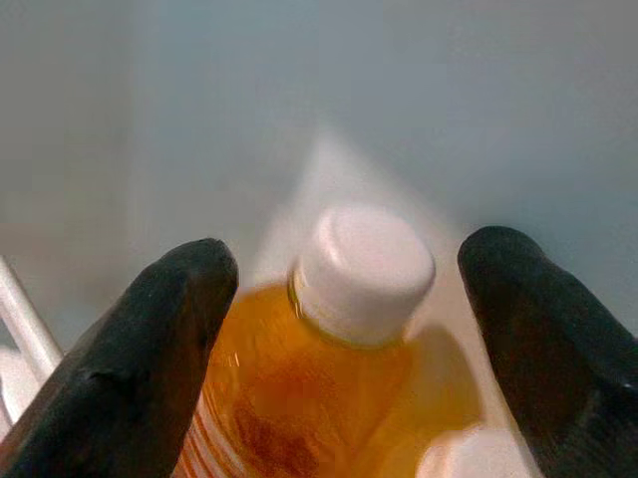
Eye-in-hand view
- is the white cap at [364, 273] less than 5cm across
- yes
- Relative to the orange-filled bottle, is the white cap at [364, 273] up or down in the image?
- up
